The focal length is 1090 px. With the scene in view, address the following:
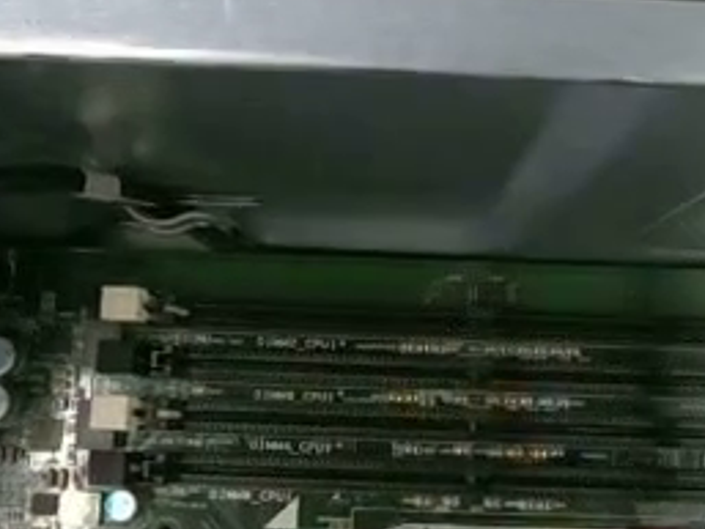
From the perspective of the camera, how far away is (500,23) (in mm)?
79

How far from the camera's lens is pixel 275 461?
0.731ft

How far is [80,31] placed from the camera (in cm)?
7.9

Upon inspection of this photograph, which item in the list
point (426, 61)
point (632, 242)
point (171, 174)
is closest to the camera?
point (426, 61)

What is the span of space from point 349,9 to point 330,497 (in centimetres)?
15.7

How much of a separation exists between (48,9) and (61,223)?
132 mm

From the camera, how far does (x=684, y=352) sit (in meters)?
0.225

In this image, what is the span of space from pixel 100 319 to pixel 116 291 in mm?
19

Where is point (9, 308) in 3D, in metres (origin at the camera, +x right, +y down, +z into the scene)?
(-0.071, 0.009, 0.228)

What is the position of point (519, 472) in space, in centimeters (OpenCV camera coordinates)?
(3.4, 4.2, 22.2)

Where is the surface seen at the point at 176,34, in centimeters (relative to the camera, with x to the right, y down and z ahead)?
(-1.3, -1.7, 7.9)

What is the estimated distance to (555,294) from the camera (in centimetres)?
22.7

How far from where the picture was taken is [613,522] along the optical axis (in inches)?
8.70

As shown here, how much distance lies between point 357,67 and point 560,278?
156 mm

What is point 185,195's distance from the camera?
0.195 m

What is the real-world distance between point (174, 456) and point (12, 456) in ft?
0.108

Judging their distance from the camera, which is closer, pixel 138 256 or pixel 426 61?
pixel 426 61

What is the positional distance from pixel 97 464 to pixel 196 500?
0.083 feet

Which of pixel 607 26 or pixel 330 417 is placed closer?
pixel 607 26

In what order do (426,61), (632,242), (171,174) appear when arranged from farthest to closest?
(632,242), (171,174), (426,61)

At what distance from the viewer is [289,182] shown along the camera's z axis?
178 millimetres

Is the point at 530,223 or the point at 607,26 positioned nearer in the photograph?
the point at 607,26

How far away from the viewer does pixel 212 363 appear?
0.733 ft
